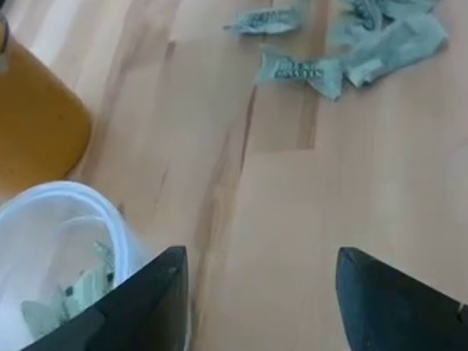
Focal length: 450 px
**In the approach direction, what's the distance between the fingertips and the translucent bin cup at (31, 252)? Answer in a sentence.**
Along where the gripper points, the separation between its tips and the translucent bin cup at (31, 252) is 0.110 meters.

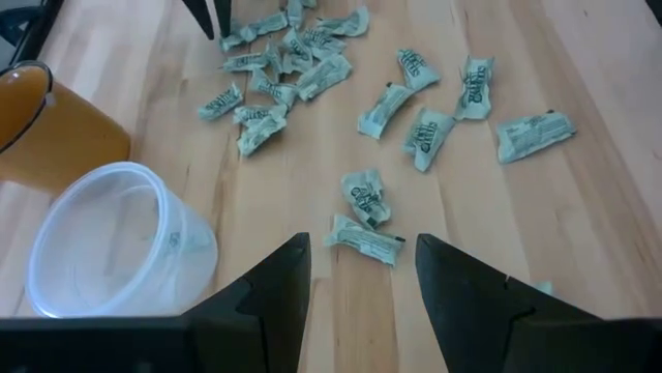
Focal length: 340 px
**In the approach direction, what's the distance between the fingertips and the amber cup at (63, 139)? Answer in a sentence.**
Along where the gripper points, the separation between its tips and the amber cup at (63, 139) is 0.194 meters.

